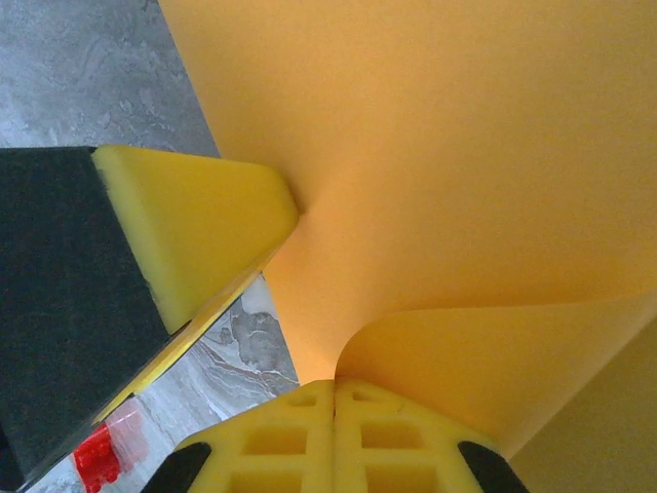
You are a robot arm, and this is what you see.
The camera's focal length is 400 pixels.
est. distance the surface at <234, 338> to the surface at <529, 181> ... 112 mm
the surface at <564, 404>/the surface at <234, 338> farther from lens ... the surface at <234, 338>
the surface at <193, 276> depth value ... 67 mm
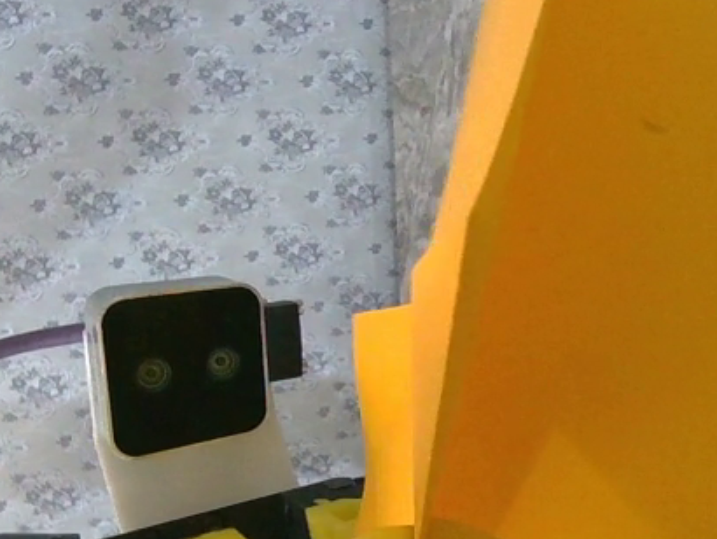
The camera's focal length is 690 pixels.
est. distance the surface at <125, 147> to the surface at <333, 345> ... 283 mm
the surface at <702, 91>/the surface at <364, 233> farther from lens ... the surface at <364, 233>
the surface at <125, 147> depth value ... 671 mm
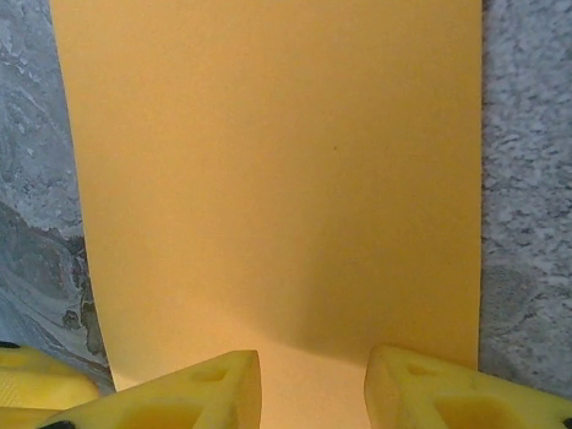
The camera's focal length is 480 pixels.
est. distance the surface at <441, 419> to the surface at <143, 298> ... 88 mm
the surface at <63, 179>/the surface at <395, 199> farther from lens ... the surface at <63, 179>
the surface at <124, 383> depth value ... 147 mm
